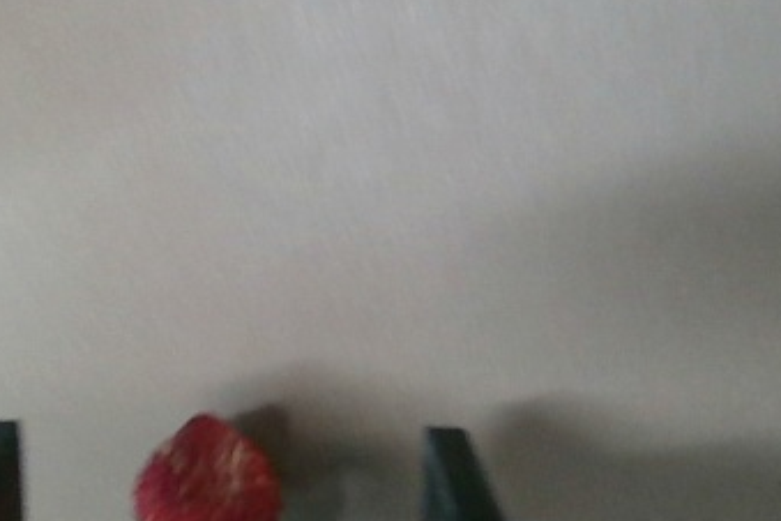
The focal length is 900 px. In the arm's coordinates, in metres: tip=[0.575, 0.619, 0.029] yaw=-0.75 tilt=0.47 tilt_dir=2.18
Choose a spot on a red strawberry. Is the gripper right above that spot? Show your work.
Red strawberry: pixel (206, 492)
Going straight down, the gripper lands at: (268, 433)
Gap right in the image ≈ -0.007 m
Gap up in the image ≈ -0.008 m
Image right, in the arm's axes = (cos(yaw), sin(yaw)) = (cos(-0.75), sin(-0.75)) = (0.732, -0.682)
Image up, in the arm's axes = (-sin(yaw), cos(yaw)) = (0.682, 0.732)
Move = gap right * image right + gap up * image up = -0.007 * (0.732, -0.682) + (-0.008) * (0.682, 0.732) = (-0.011, -0.001) m
Target = tip + move = (0.575, 0.619) + (-0.011, -0.001) = (0.564, 0.618) m
Distance to move = sqrt((-0.011)^2 + (-0.001)^2) = 0.011 m
Lined up (within 0.02 m)? 0.011 < 0.02, so yes
